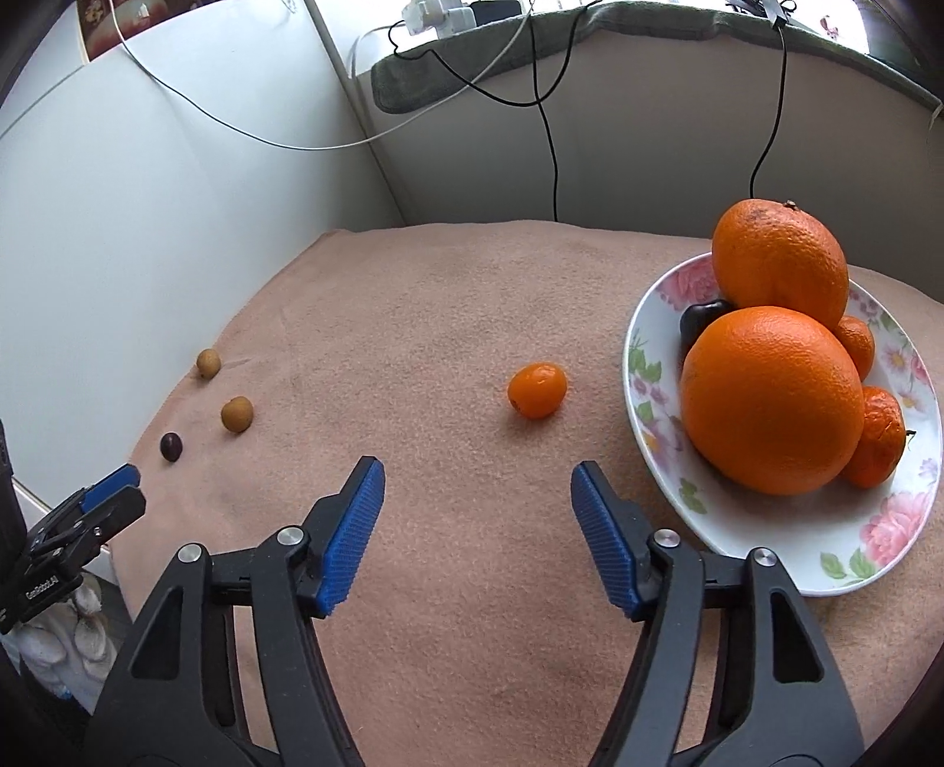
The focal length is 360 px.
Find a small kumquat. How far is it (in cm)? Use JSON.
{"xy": [537, 390], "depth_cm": 16.2}
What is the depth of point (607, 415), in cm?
16.0
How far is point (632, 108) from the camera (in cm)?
26.9
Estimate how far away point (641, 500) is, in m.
0.13
